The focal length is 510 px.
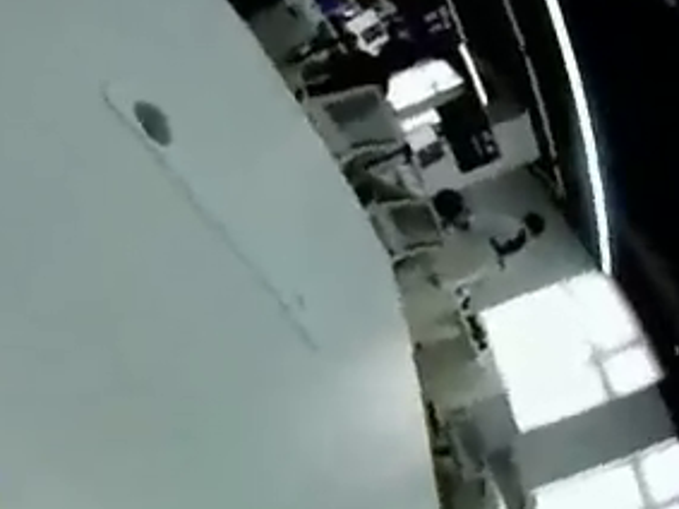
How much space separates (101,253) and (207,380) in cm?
9.5

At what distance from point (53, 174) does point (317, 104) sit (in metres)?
2.39

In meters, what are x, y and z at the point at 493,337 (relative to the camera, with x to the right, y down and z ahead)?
(1.784, 0.891, 5.638)

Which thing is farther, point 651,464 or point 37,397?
point 651,464

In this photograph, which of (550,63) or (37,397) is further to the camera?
(550,63)

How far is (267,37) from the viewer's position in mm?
2777

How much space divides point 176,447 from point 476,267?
3552 millimetres

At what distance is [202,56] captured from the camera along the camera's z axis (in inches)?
20.84

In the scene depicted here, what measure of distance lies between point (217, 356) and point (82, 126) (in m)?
0.16

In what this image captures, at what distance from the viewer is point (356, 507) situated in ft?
1.33

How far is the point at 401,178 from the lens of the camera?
3.80 m

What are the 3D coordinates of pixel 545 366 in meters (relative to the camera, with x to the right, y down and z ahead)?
(2.294, 1.120, 5.178)

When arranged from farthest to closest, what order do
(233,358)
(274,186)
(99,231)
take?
1. (274,186)
2. (233,358)
3. (99,231)

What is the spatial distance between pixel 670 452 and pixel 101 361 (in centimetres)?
547.1

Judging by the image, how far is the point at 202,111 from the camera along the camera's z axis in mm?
456

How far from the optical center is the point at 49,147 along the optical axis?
228mm

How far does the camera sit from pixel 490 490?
6.674 ft

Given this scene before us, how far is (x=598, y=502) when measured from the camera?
405.7 cm

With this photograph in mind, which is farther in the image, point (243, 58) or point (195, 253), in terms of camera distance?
point (243, 58)

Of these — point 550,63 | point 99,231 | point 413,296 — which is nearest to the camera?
point 99,231

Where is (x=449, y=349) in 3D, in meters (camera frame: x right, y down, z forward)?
(1.089, 0.890, 4.840)

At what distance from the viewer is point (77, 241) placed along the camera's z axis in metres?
0.22

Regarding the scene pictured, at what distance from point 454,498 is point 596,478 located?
1.53 metres
